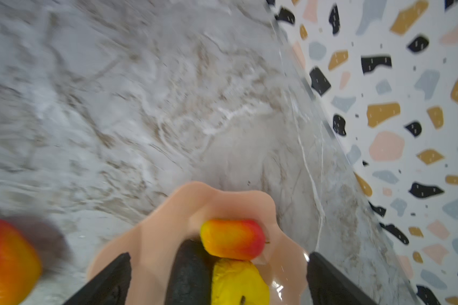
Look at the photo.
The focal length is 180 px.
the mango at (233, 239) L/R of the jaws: Right.
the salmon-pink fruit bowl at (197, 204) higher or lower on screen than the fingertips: Higher.
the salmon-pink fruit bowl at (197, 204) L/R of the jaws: Left.
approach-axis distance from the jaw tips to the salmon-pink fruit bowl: 4.1 inches.
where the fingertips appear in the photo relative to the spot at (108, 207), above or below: Below.
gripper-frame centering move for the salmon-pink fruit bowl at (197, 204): Left: 0.9 inches, down: 2.0 inches.
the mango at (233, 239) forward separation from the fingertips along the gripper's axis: 3.0 inches.
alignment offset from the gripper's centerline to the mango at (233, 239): Right: 0.6 inches, down: 2.9 inches.
